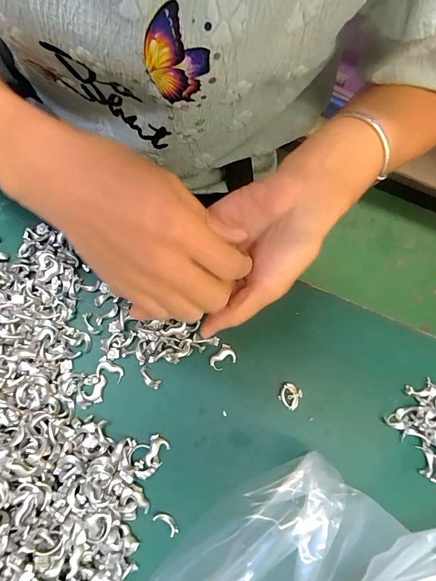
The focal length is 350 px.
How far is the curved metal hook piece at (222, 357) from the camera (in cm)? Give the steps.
Opposite edges: (232, 349), (213, 369)
Real size ≈ 2.1 cm
Size in the image = √((232 − 213)² + (369 − 349)²) = 28 px
Distance from the camera = focal length × real size / size in the image = 350 × 2.1 / 28 = 26.2 cm
